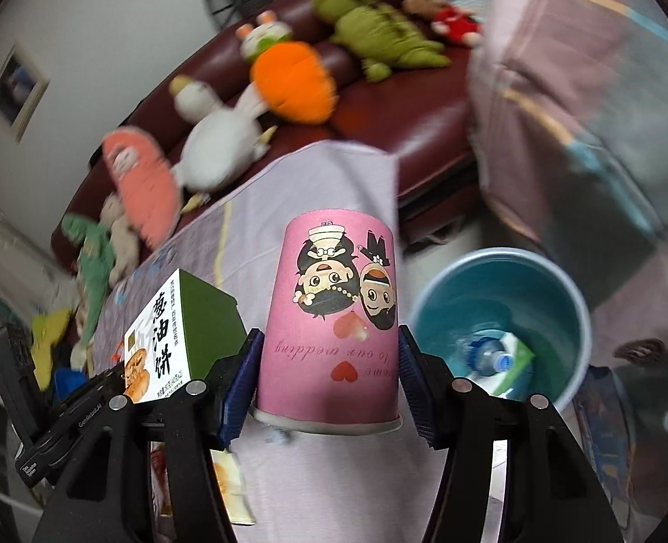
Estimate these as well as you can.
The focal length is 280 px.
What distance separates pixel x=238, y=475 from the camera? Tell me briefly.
The camera is 24.7 cm from pixel x=238, y=475.
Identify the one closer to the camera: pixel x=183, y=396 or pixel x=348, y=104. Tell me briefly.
The closer one is pixel x=183, y=396.
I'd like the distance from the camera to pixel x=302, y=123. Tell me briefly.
About 80.5 cm.
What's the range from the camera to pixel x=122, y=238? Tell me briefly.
Pixel x=122, y=238 sits about 86.4 cm away.
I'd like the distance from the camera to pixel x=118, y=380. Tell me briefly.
Looks like 15.6 cm.
